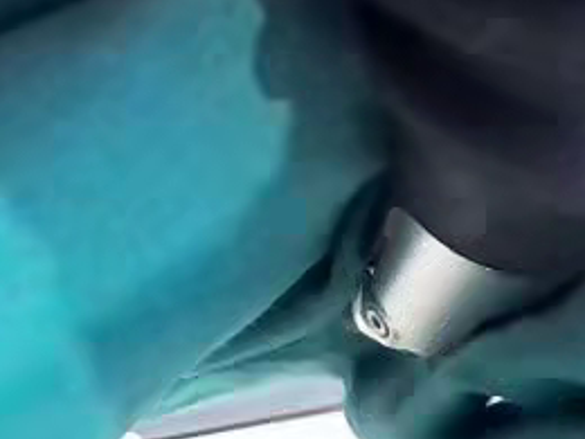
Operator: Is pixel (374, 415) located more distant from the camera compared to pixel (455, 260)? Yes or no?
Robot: yes
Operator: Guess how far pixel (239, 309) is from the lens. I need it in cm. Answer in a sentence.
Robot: It's about 8.1 cm away.
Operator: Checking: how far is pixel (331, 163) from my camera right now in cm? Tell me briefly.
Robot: Close to 7.7 cm.
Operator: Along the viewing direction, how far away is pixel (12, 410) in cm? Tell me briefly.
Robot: Somewhere near 6.9 cm.
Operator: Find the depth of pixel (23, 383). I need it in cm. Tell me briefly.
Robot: Close to 6.9 cm.
